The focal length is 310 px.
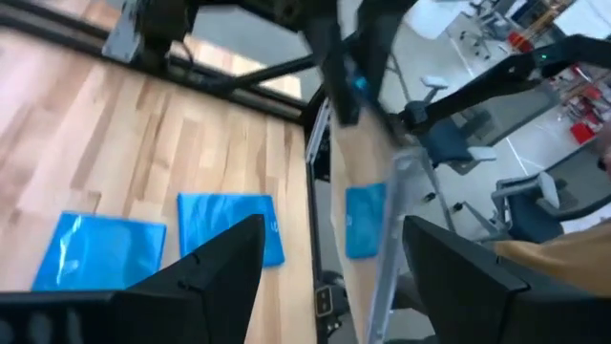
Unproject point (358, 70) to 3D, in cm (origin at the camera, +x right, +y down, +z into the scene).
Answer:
(2.7, -5.6, 16.6)

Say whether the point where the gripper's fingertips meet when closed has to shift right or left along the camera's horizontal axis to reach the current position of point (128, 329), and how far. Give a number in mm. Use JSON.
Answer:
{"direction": "left", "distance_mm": 32}

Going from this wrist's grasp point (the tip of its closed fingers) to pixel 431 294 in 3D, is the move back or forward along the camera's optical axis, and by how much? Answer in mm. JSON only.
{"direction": "back", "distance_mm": 23}

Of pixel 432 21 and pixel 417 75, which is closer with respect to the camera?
pixel 417 75

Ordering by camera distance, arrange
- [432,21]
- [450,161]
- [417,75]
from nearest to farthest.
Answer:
[450,161], [417,75], [432,21]

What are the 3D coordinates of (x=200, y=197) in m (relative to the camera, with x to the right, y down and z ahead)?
(-0.186, 0.038, 0.531)

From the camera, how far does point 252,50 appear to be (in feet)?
7.271

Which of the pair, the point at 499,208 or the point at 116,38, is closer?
the point at 116,38

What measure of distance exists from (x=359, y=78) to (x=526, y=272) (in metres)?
0.123

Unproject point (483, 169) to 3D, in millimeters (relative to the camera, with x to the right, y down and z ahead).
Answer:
(1716, -52, 3007)

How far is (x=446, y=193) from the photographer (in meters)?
2.474

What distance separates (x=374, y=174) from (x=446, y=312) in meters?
0.062

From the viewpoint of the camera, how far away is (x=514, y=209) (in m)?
1.984

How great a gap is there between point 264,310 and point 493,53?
19.420ft

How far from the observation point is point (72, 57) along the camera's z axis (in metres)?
0.559

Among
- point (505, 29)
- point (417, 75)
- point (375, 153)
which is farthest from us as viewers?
point (505, 29)

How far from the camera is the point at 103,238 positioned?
0.431m

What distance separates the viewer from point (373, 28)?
0.507 ft

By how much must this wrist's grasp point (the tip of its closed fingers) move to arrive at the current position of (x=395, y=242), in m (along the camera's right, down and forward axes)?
(0.023, 0.007, 0.008)

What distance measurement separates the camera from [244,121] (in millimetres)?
686

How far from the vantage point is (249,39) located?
226.3 centimetres

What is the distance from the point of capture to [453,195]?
2511 mm

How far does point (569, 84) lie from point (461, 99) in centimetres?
691.7

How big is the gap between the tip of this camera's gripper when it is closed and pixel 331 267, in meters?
0.515

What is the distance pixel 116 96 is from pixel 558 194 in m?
2.398

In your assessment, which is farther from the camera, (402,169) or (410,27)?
(410,27)

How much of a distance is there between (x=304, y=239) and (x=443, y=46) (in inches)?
185.26
